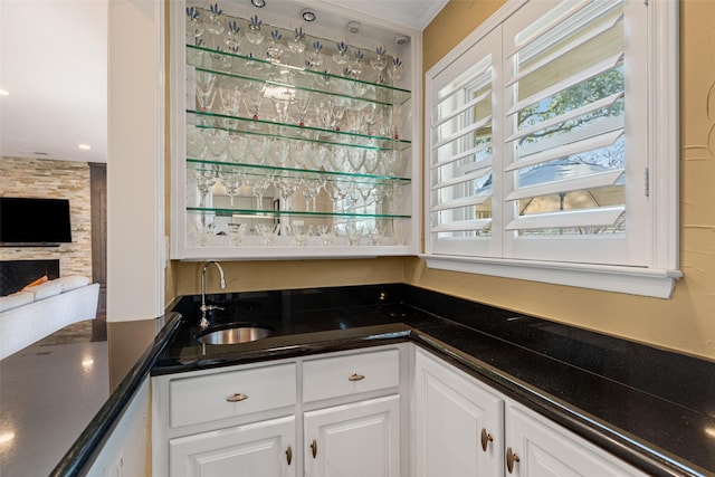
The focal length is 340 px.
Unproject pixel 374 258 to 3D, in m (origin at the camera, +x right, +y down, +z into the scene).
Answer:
(0.11, 0.13, 2.15)

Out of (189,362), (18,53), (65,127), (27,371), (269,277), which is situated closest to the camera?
(27,371)

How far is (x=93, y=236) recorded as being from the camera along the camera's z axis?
245 inches

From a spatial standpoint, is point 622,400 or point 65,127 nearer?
point 622,400

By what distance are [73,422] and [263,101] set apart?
159cm

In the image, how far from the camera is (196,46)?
5.29 ft

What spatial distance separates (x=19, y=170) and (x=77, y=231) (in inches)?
53.6

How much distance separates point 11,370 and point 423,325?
139 centimetres

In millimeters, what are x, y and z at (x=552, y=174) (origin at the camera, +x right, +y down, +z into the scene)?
(677, -221, 1191)

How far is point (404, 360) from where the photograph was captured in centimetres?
154

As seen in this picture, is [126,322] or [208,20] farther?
[208,20]

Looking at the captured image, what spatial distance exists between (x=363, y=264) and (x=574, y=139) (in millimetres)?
1314

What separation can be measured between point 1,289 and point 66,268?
39.8 inches

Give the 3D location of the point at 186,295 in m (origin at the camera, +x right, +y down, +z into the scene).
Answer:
(-0.87, 0.29, 1.74)

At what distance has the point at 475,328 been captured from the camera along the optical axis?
1.57m

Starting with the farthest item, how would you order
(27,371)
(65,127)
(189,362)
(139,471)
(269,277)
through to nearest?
(65,127)
(269,277)
(189,362)
(139,471)
(27,371)

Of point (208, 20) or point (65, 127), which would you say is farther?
point (65, 127)

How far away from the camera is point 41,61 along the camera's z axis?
2.70 metres

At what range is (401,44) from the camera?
6.77 feet

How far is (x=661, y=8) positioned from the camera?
0.90m

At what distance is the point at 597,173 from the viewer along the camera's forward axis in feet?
3.45

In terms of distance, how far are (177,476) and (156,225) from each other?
2.93 ft

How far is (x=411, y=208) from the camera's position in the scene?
2010 millimetres
